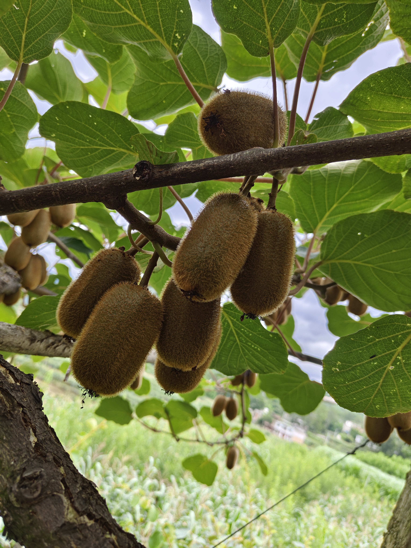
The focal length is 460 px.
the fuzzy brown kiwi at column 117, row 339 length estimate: 0.066m.
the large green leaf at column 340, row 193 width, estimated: 0.109m.
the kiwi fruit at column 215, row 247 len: 0.063m.
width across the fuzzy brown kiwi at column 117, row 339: 0.039m.
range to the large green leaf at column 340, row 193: 0.439m.
